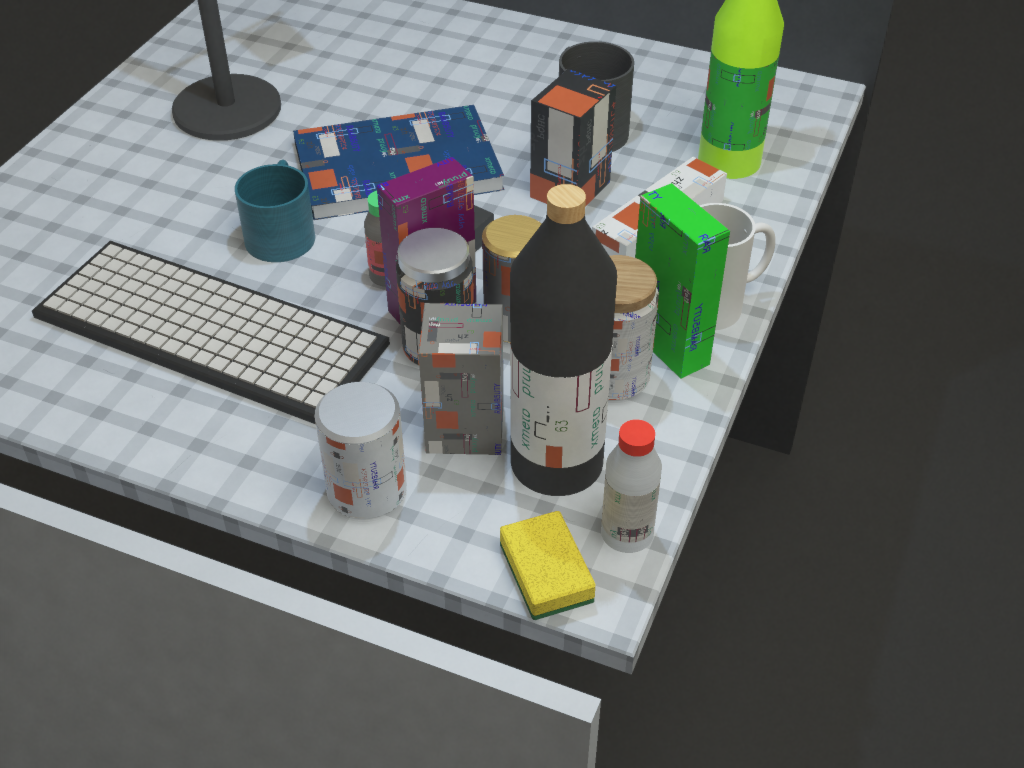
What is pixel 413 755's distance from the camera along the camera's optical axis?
1.020 metres

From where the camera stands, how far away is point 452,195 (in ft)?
4.150

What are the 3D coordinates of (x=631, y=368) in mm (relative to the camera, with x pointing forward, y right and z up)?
(1244, 115, 15)

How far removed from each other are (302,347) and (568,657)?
0.802 metres

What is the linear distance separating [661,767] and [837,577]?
440 millimetres

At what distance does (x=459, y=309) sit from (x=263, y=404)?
0.237 meters

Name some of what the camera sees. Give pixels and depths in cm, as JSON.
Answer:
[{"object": "sponge", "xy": [547, 565], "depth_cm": 110.6}, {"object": "book", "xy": [390, 154], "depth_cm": 153.7}]

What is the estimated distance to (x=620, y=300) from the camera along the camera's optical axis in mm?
1186

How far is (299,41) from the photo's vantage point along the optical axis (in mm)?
1757

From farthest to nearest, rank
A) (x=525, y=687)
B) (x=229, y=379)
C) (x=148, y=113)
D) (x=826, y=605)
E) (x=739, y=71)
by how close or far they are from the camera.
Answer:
(x=826, y=605) → (x=148, y=113) → (x=739, y=71) → (x=229, y=379) → (x=525, y=687)

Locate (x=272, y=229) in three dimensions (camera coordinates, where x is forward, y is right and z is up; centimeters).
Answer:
(139.6, -25.9, 16.7)

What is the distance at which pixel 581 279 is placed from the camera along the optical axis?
1.023 m

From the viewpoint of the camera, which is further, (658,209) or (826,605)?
(826,605)

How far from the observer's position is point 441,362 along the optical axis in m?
1.143

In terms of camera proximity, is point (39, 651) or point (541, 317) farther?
point (39, 651)

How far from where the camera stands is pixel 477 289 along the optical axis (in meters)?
1.397

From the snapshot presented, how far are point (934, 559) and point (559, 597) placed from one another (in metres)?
1.142

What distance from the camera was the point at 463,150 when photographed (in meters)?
1.542
